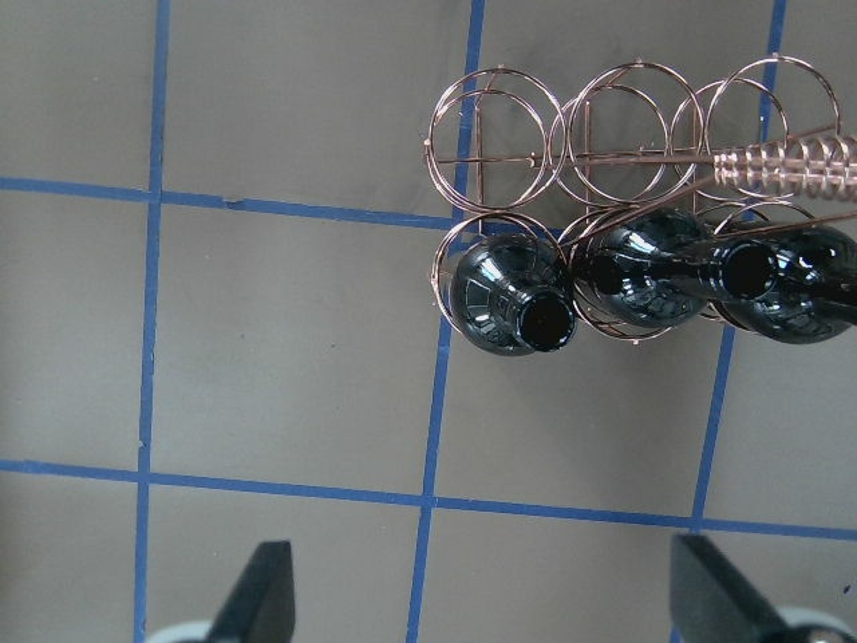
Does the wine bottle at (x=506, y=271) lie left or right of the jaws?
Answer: Right.
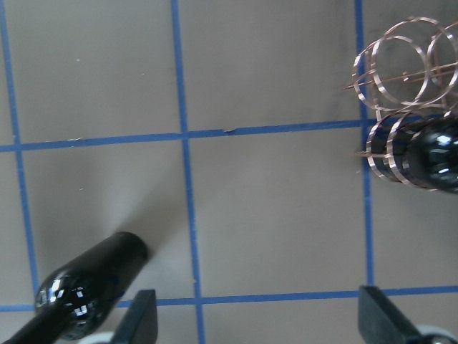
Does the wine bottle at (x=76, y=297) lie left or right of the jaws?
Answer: Left.
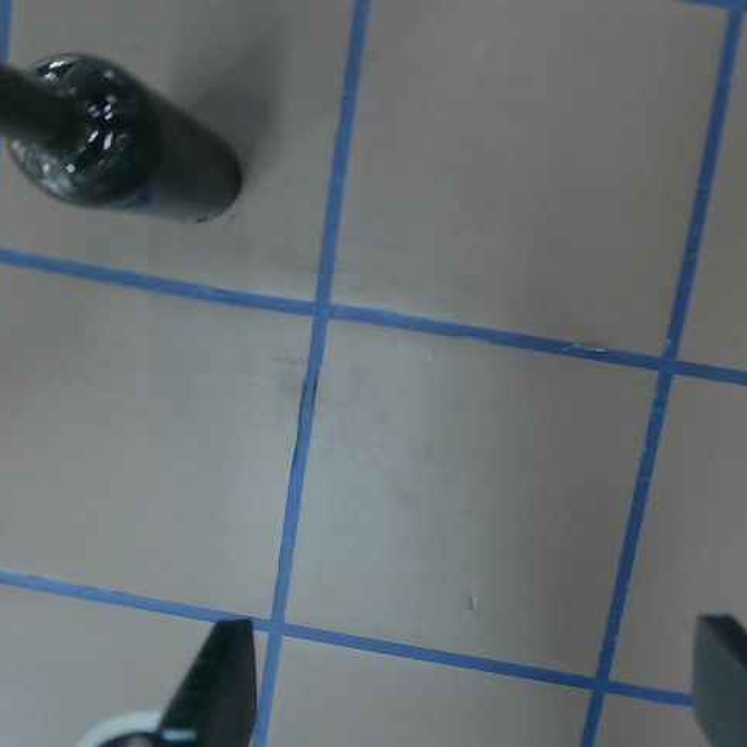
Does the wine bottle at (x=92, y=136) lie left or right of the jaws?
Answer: Left.
